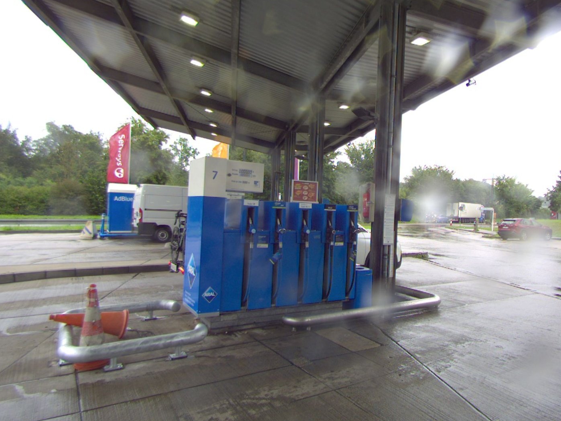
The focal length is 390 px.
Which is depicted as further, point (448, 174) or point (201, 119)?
point (448, 174)

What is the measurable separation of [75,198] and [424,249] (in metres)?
36.1

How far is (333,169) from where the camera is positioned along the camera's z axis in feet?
176

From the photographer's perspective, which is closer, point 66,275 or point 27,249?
point 66,275

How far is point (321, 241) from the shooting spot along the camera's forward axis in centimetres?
550

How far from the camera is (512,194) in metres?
74.3

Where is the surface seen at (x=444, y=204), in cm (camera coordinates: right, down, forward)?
(3299, -128, 7675)

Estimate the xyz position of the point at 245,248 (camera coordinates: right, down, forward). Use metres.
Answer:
(-0.42, 0.44, 4.87)

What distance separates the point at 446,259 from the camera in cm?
1205

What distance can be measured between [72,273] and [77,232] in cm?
1155

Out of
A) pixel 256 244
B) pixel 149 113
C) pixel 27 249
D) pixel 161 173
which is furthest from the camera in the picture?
pixel 161 173

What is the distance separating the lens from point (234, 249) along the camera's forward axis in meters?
4.91

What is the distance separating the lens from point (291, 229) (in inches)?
208

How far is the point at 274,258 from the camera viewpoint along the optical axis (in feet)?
16.6

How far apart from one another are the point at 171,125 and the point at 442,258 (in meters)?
18.4

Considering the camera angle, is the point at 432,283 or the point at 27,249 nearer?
the point at 432,283

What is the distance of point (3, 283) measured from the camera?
7672 mm

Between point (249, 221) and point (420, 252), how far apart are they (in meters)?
10.1

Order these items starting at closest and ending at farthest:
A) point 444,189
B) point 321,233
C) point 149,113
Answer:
point 321,233
point 149,113
point 444,189

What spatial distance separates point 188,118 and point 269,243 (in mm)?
17564

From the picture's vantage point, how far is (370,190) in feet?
20.4

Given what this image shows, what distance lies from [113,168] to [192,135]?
19.0ft

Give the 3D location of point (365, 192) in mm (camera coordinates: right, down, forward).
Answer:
(1358, -278, 6197)
